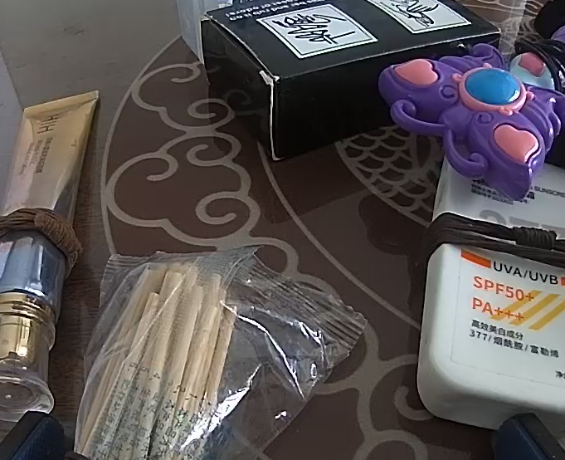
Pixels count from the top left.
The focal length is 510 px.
the point at 518,205 camera depth	128 mm
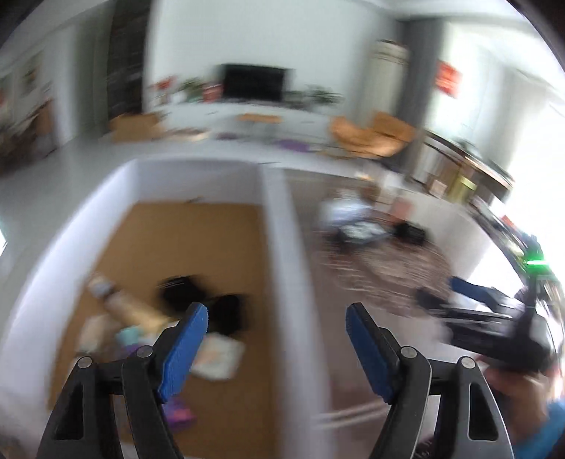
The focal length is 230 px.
the point at 192,111 camera depth	2402 mm
